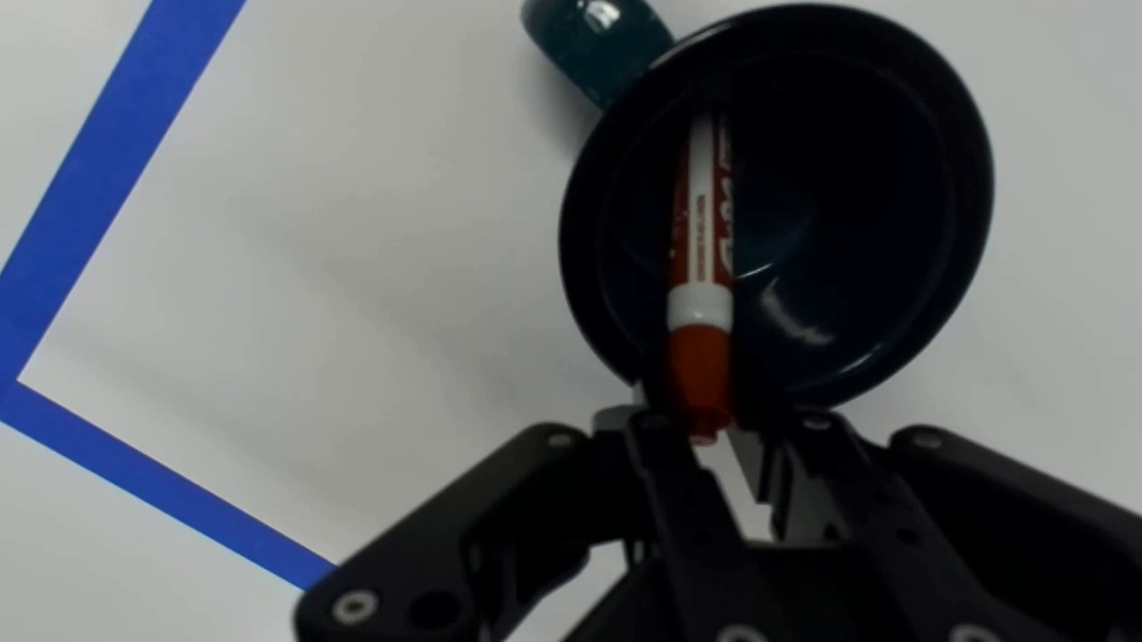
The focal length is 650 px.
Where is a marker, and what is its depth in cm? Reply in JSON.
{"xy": [701, 241], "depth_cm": 16.9}
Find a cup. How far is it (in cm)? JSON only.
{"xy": [973, 201], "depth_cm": 16.1}
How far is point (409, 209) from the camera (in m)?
0.24
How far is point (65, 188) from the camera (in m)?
0.24
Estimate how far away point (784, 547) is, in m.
0.10
